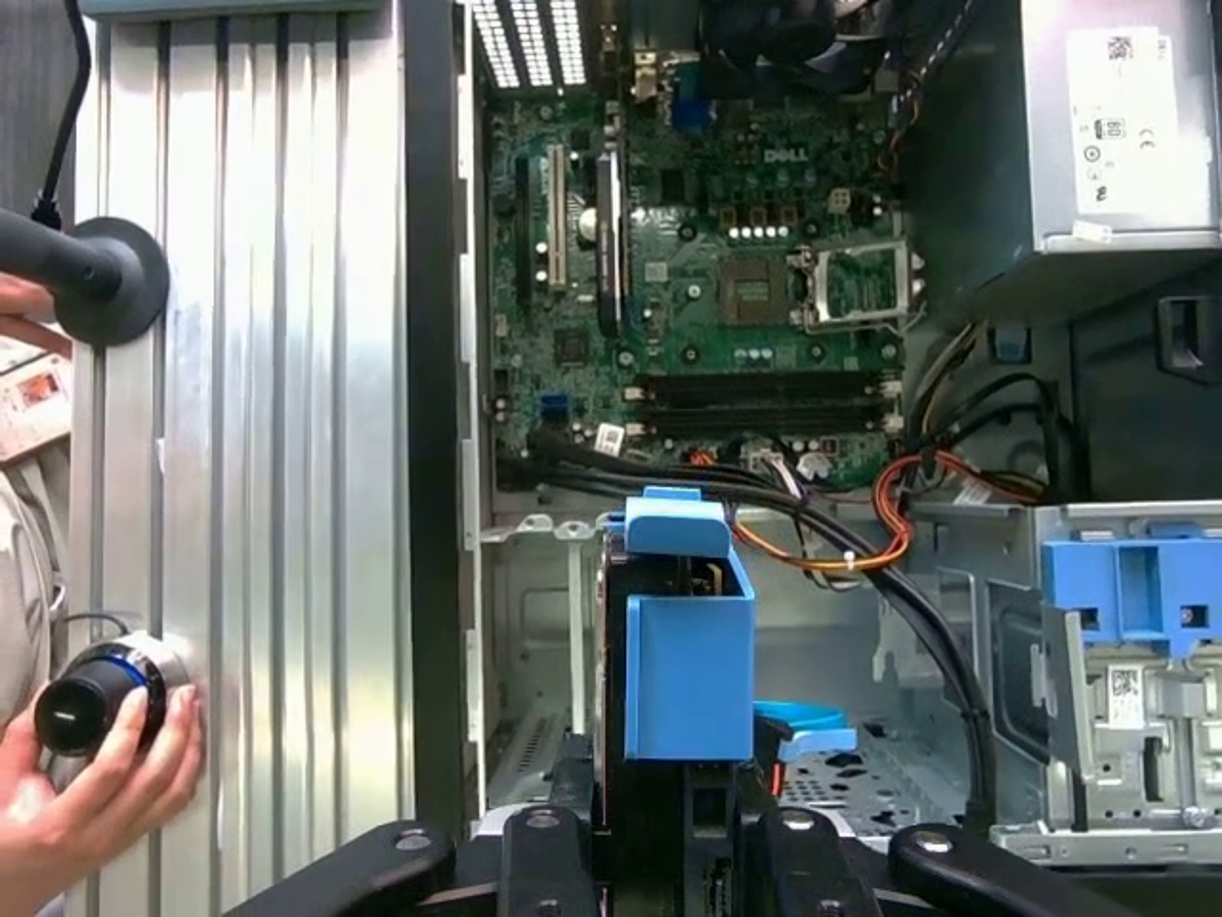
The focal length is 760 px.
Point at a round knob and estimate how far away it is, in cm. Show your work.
Location: (79, 705)
Opposite edges: (52, 682), (112, 724)
Span in pixels = sqrt((112 - 52)^2 + (724 - 682)^2) = 73 px
True span: about 4.1 cm
Distance = focal length * true span / span in pixels = 760 * 4.1 / 73 = 42.7 cm
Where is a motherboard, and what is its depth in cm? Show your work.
Location: (701, 272)
Opposite edges: (491, 251), (909, 293)
Span in pixels = sqrt((909 - 491)^2 + (293 - 251)^2) = 420 px
True span: about 24.7 cm
Distance = focal length * true span / span in pixels = 760 * 24.7 / 420 = 44.7 cm
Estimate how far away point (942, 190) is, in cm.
39.9
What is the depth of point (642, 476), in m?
0.382
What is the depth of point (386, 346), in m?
0.478
